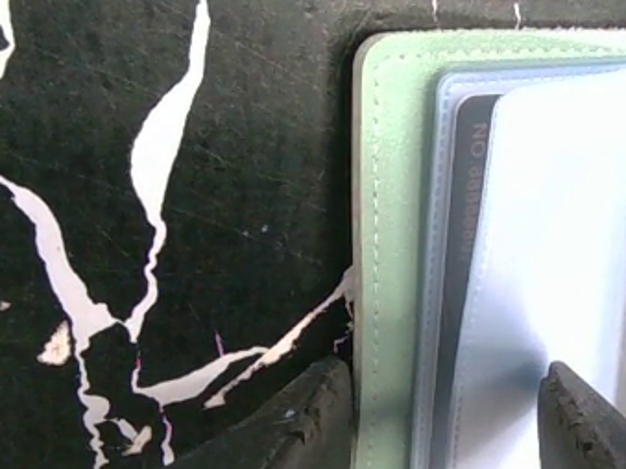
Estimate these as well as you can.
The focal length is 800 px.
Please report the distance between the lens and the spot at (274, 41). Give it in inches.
About 4.8 inches.

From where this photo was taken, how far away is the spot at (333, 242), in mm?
About 139 millimetres.

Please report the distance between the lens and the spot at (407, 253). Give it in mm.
About 137 millimetres.

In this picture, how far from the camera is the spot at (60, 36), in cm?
About 11.7 centimetres.

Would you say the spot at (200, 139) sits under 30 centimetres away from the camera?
Yes.

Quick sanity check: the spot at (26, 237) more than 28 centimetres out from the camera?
No.

